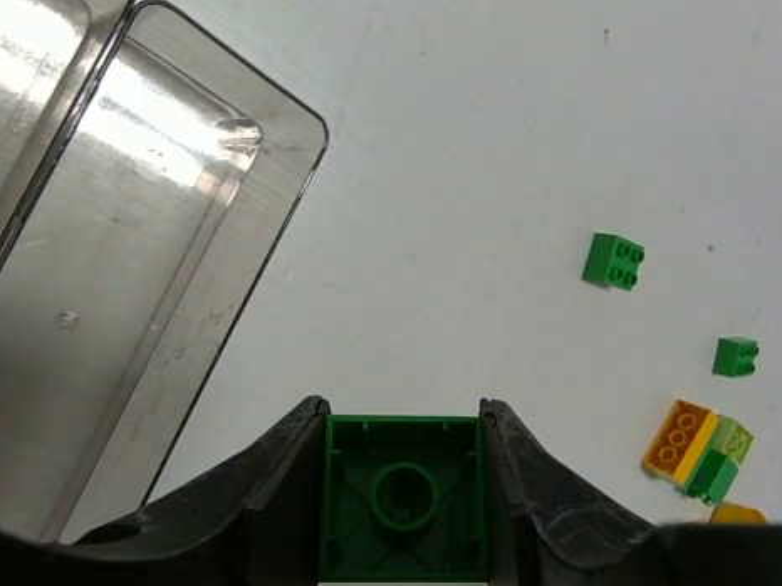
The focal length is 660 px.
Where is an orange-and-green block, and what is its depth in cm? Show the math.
Position in the image: (698, 450)
Endpoints: (679, 487), (715, 415)
Size in pixels = sqrt((715 - 679)^2 + (487 - 415)^2) = 80 px
True size: about 6.6 cm
Depth = focal length * true size / size in pixels = 660 * 6.6 / 80 = 54.5 cm
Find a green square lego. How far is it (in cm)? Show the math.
Position in the image: (613, 262)
Endpoints: (590, 254), (638, 269)
Size in pixels = sqrt((638 - 590)^2 + (269 - 254)^2) = 50 px
True size: about 3.5 cm
Depth = focal length * true size / size in pixels = 660 * 3.5 / 50 = 46.2 cm
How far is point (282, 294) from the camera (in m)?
0.320
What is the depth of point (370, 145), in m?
0.329
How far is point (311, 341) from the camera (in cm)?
33.5
